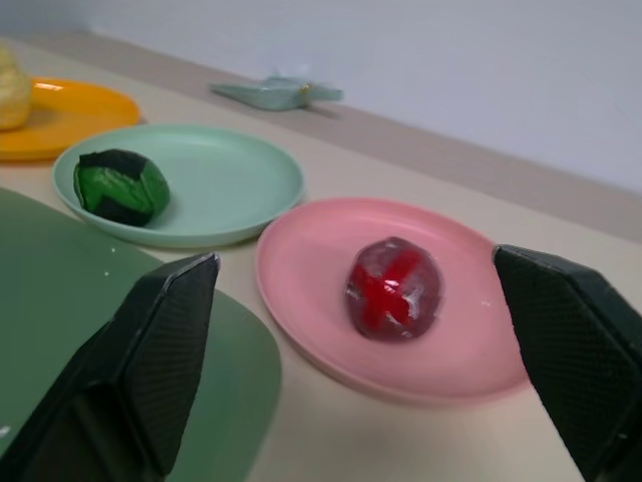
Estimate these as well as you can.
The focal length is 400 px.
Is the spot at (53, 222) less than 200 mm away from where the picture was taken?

No

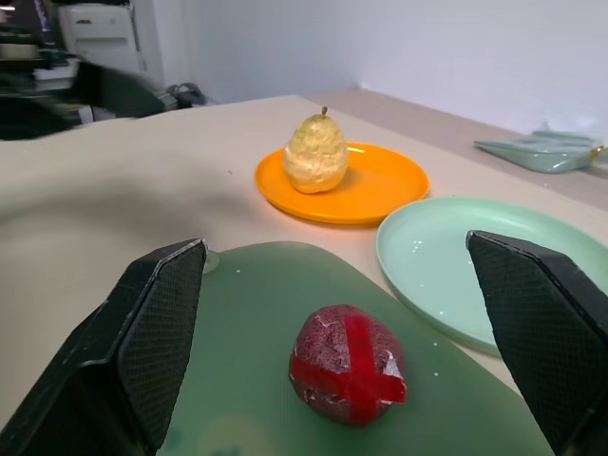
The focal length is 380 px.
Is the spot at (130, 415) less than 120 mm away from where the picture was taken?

Yes

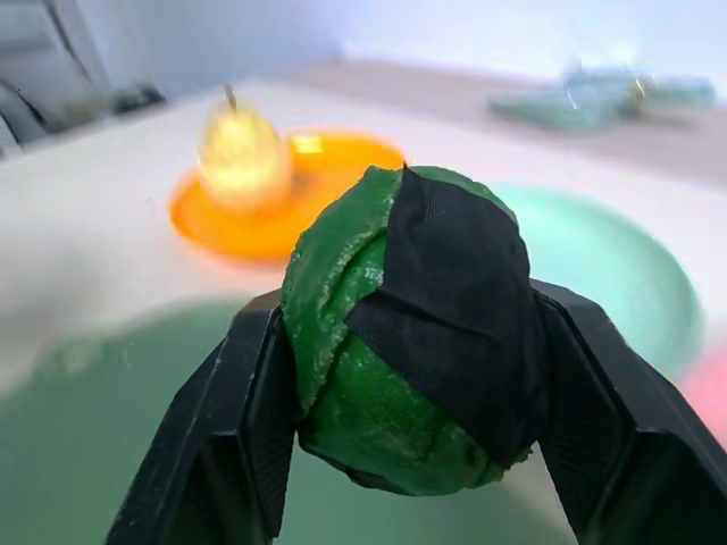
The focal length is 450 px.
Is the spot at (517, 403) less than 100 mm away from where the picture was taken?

Yes

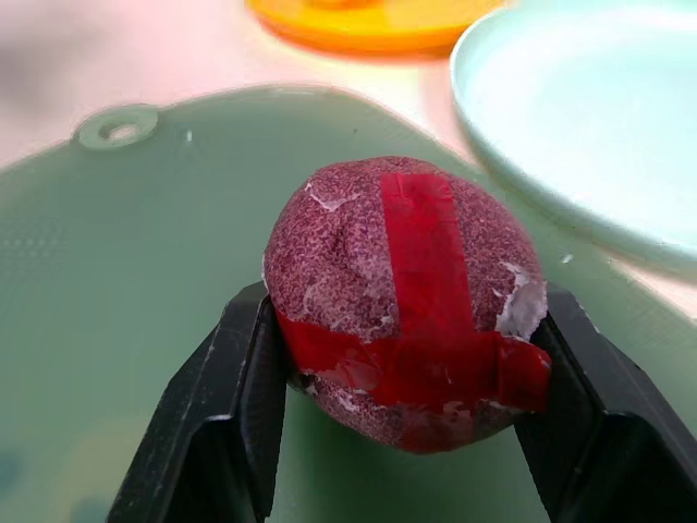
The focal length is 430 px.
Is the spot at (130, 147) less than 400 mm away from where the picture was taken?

Yes

